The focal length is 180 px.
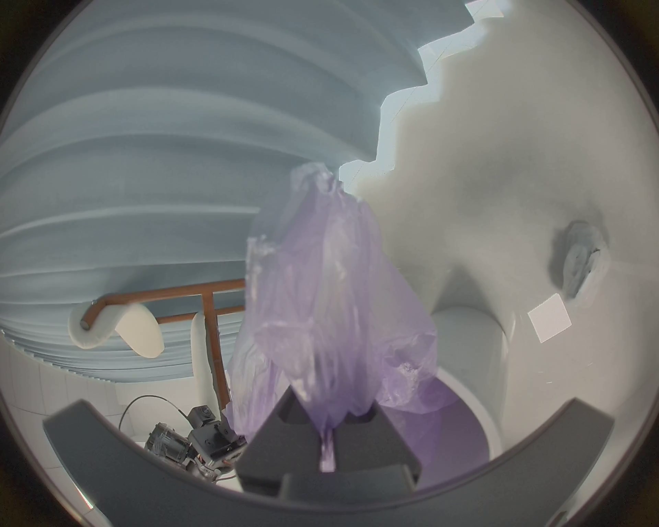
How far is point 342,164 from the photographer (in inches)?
17.85

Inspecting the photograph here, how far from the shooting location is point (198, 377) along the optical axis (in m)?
0.286

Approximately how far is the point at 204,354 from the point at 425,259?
51.7 centimetres

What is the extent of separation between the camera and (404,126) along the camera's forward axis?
1.015 ft

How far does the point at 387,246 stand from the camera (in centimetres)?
39.9

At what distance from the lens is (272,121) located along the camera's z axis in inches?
9.26

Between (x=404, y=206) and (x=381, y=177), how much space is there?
0.097 meters

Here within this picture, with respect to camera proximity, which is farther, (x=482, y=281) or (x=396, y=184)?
(x=396, y=184)

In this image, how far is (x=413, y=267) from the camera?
13.70 inches

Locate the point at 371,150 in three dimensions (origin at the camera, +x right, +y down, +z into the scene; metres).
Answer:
(0.095, -0.255, 0.352)

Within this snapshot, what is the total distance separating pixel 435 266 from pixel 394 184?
197 millimetres

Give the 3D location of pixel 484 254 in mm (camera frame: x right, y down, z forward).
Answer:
(254, -17, 231)

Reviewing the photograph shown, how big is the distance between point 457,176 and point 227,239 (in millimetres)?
538

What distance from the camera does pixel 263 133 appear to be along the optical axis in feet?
0.898

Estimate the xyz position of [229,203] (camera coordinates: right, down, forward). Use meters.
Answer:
(-0.205, -0.127, 0.329)

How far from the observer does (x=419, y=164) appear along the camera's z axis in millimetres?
303

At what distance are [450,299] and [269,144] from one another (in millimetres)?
475

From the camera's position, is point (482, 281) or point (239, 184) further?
point (239, 184)

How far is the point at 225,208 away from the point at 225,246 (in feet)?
0.437

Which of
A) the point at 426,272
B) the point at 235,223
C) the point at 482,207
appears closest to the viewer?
the point at 482,207

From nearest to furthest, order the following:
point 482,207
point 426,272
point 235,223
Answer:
point 482,207, point 426,272, point 235,223

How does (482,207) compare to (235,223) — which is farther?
(235,223)

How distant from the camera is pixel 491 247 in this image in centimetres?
22.0
